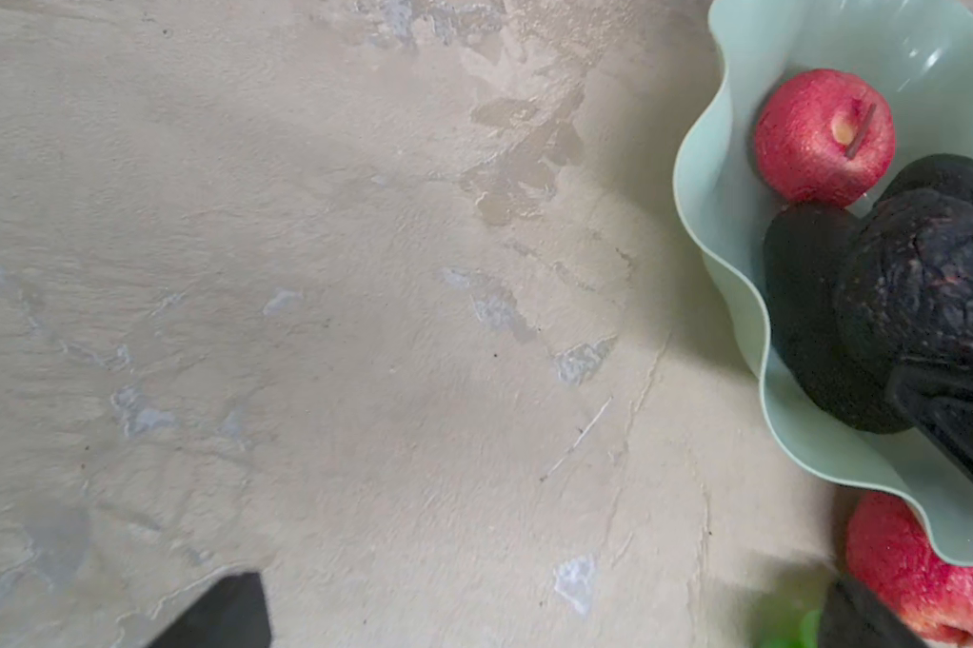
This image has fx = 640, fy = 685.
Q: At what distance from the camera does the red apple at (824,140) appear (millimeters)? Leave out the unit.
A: 258
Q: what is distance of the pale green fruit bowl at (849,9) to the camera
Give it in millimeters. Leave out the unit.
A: 281
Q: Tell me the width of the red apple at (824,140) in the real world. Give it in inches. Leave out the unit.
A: 2.1
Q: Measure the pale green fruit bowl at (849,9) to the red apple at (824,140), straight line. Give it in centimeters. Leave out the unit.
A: 6.5
